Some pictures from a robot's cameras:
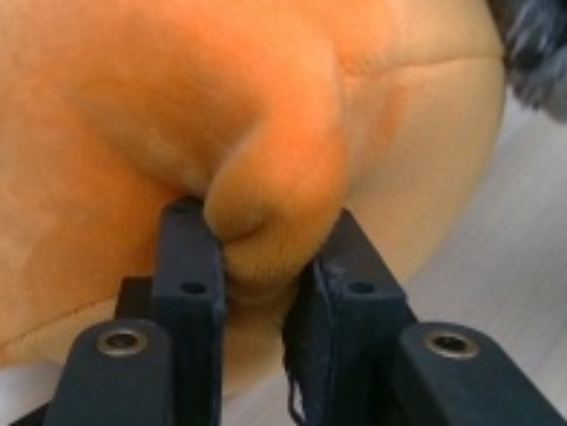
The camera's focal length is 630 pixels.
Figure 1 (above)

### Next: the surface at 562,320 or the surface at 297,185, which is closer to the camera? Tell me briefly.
Going with the surface at 297,185.

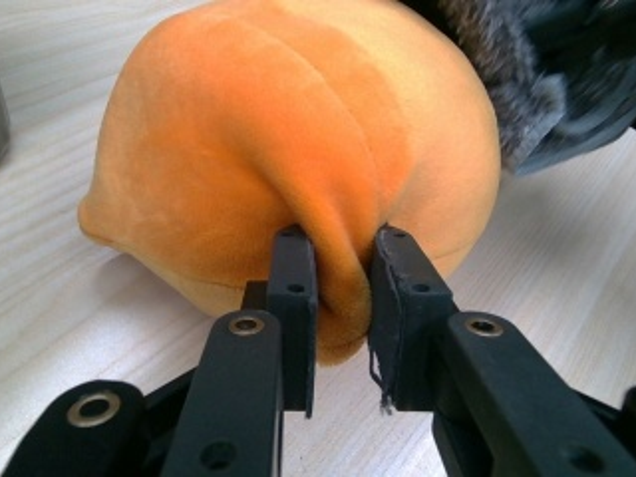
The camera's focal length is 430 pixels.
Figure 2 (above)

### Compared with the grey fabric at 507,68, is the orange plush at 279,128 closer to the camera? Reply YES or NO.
YES

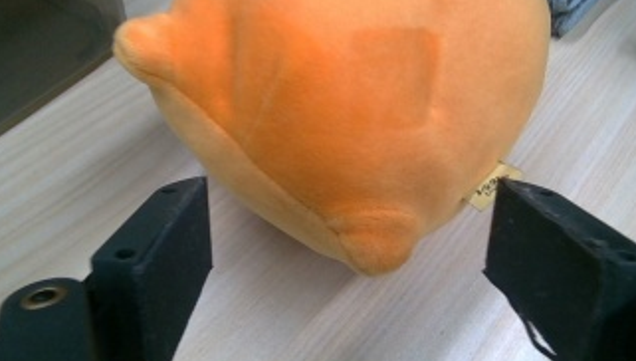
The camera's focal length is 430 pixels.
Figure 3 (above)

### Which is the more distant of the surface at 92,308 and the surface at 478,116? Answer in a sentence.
The surface at 478,116 lies farther out.

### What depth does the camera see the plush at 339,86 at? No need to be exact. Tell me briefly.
About 11 cm from the camera.

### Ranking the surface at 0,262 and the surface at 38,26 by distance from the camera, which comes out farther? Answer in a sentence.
The surface at 38,26 lies farther out.

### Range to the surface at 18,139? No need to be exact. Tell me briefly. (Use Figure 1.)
Somewhere near 9 cm.

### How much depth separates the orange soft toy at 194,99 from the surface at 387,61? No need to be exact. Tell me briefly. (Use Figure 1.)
Roughly 2 cm farther from the camera.

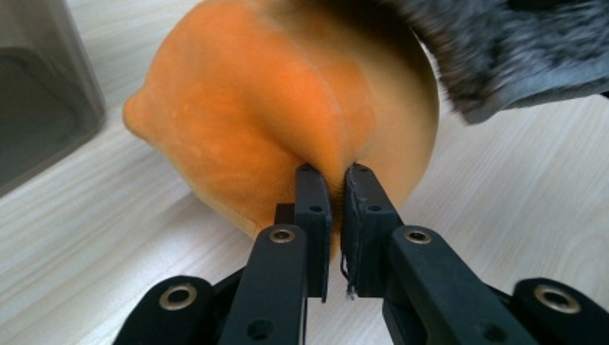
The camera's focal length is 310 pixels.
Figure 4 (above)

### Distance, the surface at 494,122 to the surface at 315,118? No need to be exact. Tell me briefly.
Roughly 23 cm in a straight line.

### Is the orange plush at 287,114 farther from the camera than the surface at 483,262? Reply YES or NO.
NO

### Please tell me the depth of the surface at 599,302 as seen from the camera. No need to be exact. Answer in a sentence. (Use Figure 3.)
It's about 7 cm away.

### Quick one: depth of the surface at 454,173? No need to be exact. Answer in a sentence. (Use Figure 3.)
That's 13 cm.

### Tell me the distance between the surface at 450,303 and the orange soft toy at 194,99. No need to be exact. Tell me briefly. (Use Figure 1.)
Estimated: 15 cm.

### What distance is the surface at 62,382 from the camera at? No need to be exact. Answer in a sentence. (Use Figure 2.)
I'd say 14 cm.

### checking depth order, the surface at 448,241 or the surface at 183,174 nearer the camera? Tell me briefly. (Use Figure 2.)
Looks like the surface at 183,174.

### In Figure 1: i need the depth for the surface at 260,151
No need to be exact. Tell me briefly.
Roughly 8 cm from the viewpoint.

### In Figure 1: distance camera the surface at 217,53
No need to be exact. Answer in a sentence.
I'd estimate 8 cm.

